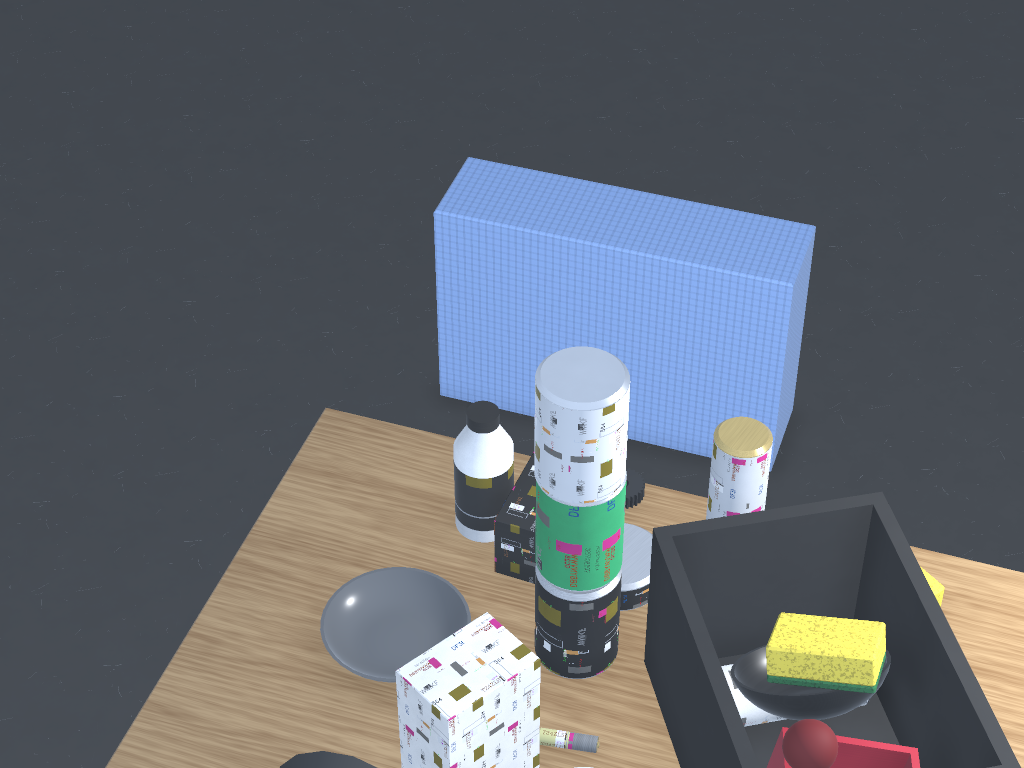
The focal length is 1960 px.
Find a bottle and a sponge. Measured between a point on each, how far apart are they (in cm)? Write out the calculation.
Bottle: pixel (482, 471), depth ≈ 177.8 cm
Sponge: pixel (826, 652), depth ≈ 152.6 cm
Offset across the image ≈ 30.1 cm
Depth offset = 177.8 - 152.6 = 25.2 cm
Straight-line distance = √(offset across the image² + depth offset²) = √(30.1² + 25.2²) = 39.3 cm
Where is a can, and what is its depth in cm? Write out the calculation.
Pixel: (739, 467)
Edge pixels: (711, 466), (768, 471)
Apparent span = √((768 - 711)² + (471 - 466)²) = 57 px
Physical span ≈ 5.1 cm
Depth = focal length · physical span / apparent span = 1960 · 5.1 / 57 = 175.4 cm
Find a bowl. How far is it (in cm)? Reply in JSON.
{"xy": [390, 619], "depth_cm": 176.3}
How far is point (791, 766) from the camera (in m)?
1.508
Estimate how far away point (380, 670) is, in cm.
171.8
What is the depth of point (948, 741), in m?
1.542
